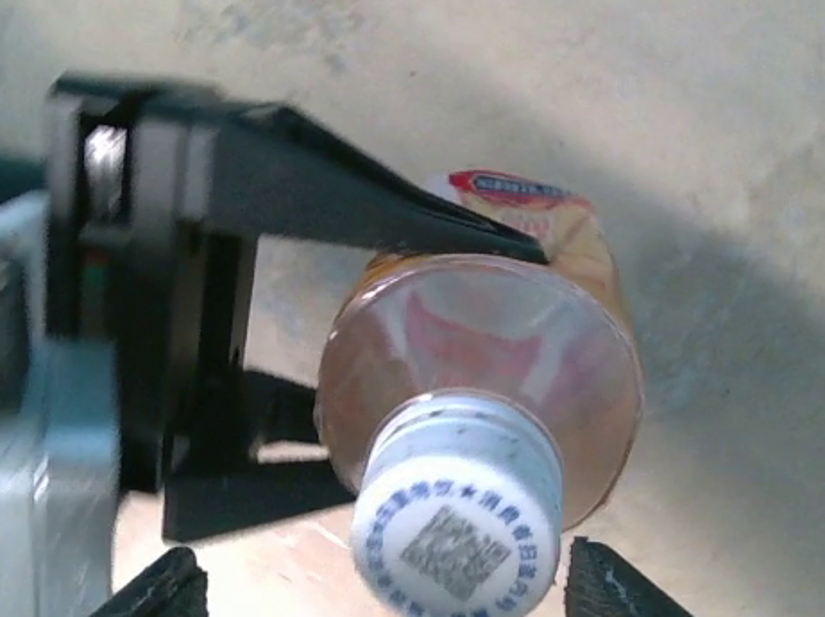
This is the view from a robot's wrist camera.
The along-axis distance from the fingertips to the amber-liquid bottle works out to 0.9 inches.
With respect to the gripper tips, the lateral displacement of the white cap at <457, 521> is 0.4 inches to the right.
Relative to the end effector, the amber-liquid bottle falls on the right.
